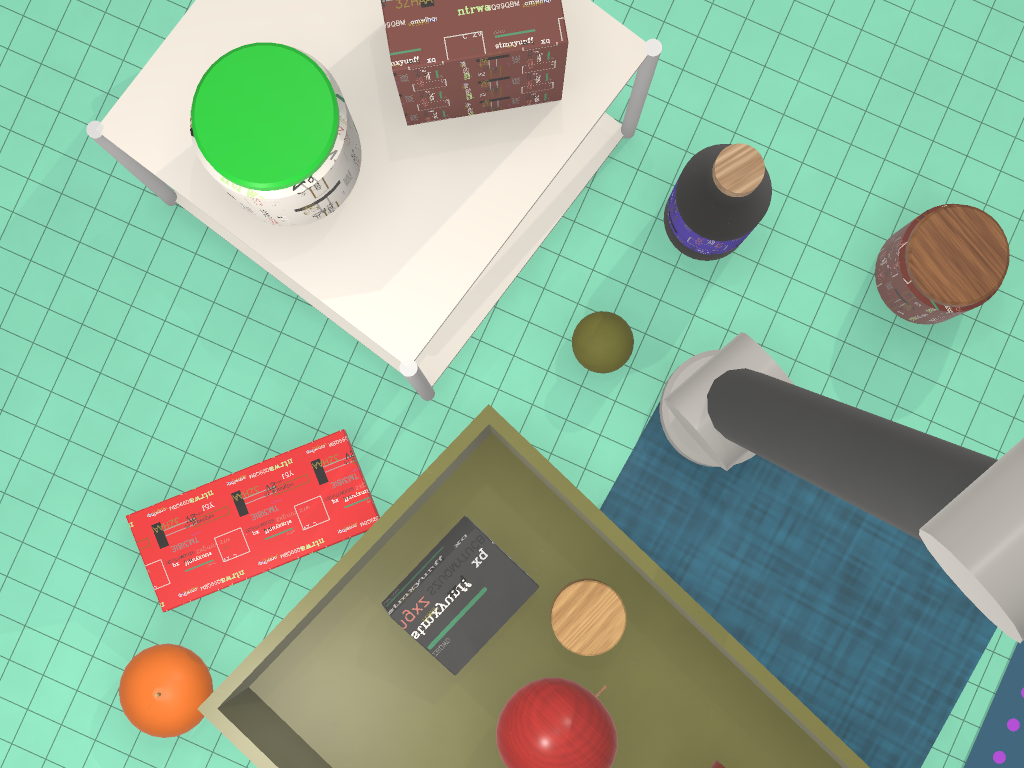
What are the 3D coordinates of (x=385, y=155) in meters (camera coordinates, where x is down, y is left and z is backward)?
(-0.131, 0.072, -1.285)

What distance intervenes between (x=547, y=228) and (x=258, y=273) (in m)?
0.204

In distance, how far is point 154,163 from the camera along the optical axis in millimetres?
1285

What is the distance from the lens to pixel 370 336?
128.0cm

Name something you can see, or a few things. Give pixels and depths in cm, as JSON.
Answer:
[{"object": "jar", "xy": [942, 264], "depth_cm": 144.6}, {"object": "ball", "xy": [602, 342], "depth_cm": 152.4}]

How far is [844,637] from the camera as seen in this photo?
1.554 m

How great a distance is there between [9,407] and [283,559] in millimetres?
222

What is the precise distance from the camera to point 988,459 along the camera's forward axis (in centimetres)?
96.0

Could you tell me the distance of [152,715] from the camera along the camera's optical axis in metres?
1.498

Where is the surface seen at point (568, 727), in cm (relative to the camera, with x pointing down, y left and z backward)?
(22.5, -3.7, -146.8)

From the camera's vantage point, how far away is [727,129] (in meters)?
1.576

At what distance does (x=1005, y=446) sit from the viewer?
61.54 inches

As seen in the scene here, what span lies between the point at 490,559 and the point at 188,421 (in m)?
0.236

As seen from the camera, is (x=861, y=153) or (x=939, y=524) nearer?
(x=939, y=524)

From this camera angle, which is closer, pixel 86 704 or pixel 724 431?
pixel 724 431

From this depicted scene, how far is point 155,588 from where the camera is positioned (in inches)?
60.45

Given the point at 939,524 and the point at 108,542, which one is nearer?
the point at 939,524

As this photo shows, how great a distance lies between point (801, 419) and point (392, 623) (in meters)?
0.450
